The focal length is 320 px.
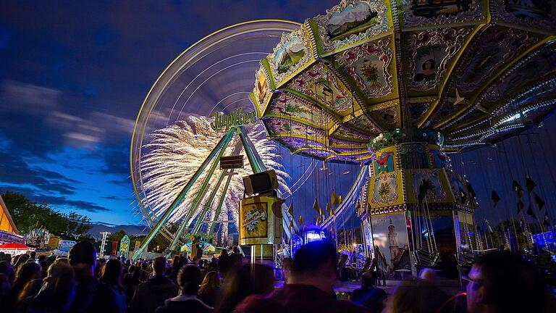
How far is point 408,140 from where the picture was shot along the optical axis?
15.5m

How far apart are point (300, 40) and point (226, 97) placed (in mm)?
15157

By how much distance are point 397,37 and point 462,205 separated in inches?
343

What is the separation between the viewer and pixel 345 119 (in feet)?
50.8

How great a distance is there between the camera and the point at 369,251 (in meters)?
15.4

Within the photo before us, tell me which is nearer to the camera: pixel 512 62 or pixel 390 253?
pixel 512 62

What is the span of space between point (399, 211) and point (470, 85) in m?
6.08

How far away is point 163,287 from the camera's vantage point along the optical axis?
11.4 ft

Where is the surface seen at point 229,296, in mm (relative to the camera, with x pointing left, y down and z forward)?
(328, 939, 2148)

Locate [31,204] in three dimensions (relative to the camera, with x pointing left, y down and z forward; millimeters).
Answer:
(30599, 5976, 39781)

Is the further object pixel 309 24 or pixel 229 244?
pixel 229 244

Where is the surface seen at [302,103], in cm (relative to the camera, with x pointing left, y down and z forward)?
(-115, -242, 1480)

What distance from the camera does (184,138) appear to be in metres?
23.8

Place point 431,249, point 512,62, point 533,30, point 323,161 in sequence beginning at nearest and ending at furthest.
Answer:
point 533,30
point 512,62
point 431,249
point 323,161

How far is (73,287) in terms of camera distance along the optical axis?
2664 millimetres

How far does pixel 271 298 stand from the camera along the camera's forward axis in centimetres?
152

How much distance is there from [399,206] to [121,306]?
13324mm

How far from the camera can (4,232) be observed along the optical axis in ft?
66.5

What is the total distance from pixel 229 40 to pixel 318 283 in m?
23.7

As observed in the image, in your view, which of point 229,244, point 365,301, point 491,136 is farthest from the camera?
point 229,244

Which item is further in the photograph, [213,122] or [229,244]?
[229,244]

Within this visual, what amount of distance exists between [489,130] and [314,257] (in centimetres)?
1878
